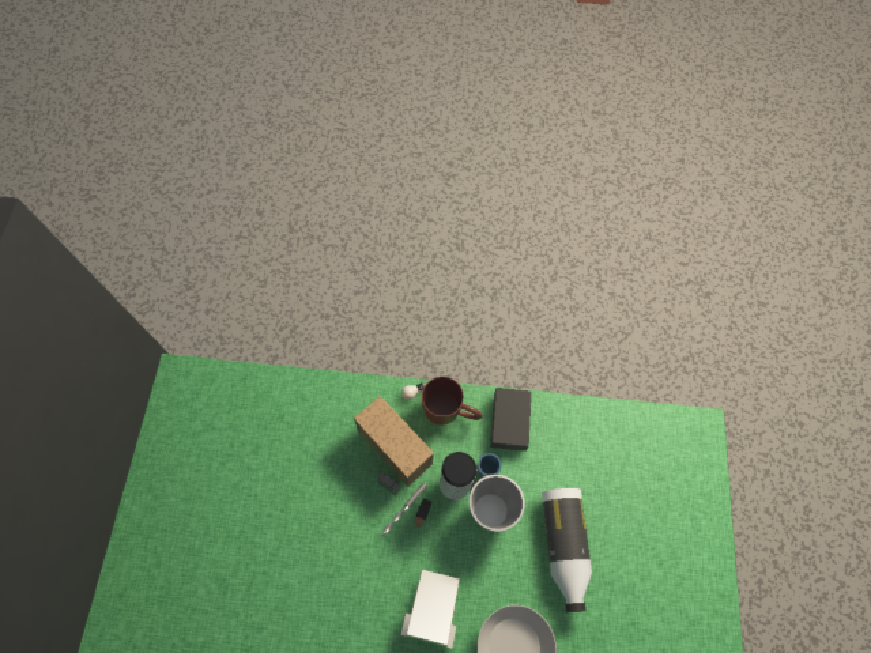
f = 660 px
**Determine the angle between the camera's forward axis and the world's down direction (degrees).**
23

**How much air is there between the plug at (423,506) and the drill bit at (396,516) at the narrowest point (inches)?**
0.3

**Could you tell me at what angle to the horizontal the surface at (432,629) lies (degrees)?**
31

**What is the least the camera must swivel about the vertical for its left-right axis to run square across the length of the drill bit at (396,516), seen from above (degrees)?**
37

